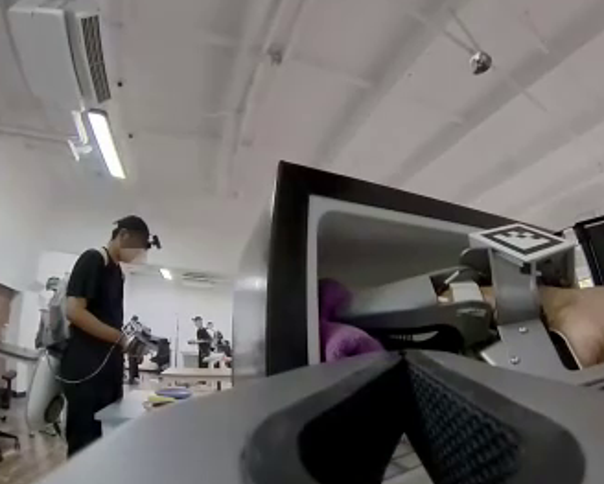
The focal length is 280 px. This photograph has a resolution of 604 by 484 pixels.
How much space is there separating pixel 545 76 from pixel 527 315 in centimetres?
379.7

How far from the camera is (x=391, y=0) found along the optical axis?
72.23 inches

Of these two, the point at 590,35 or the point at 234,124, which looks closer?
the point at 590,35

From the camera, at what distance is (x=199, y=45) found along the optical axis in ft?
8.11

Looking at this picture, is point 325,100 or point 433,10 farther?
point 325,100

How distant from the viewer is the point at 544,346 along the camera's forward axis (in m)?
0.11

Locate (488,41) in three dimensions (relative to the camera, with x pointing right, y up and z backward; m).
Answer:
(1.759, 2.078, -1.939)

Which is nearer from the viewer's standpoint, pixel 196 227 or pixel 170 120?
pixel 170 120

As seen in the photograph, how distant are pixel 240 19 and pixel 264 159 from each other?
2204 mm

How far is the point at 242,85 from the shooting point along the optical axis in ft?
9.60

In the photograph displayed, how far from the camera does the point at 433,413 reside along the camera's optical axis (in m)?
0.08

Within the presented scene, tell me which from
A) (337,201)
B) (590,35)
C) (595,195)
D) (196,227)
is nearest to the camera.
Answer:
(337,201)

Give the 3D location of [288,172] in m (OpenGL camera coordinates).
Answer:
(-0.011, 0.048, -0.196)

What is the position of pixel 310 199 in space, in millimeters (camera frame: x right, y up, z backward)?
(5, 29, -196)

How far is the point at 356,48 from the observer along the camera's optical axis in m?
2.42

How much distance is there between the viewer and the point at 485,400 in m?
0.06

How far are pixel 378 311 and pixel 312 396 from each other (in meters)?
0.11

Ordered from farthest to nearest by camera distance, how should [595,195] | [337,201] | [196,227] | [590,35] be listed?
1. [196,227]
2. [595,195]
3. [590,35]
4. [337,201]

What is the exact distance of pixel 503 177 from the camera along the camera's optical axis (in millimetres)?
3759

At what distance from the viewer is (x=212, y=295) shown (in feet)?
20.66

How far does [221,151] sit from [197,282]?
3353 millimetres

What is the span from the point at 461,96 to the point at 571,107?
167.5 cm

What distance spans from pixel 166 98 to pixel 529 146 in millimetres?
5079
